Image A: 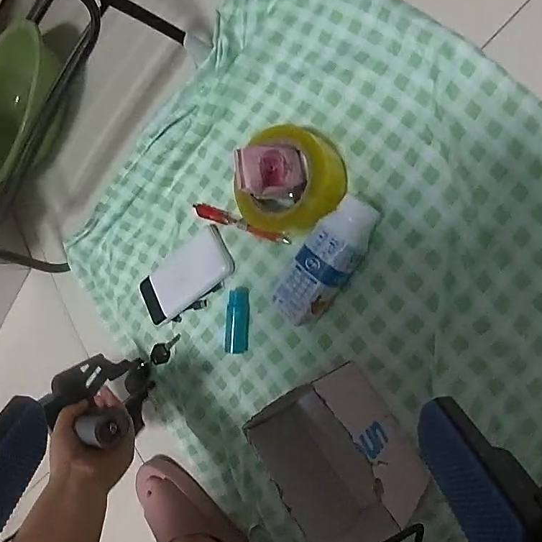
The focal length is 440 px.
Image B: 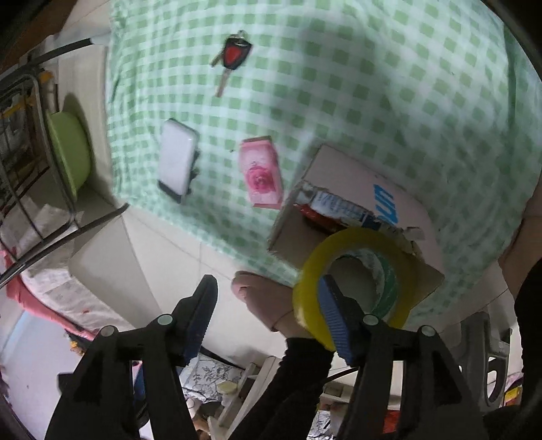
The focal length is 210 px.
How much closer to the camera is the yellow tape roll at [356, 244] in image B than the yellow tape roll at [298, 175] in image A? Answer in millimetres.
255
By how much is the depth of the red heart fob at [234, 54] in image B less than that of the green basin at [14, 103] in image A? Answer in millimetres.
623
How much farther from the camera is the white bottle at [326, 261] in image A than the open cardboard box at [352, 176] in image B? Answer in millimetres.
220
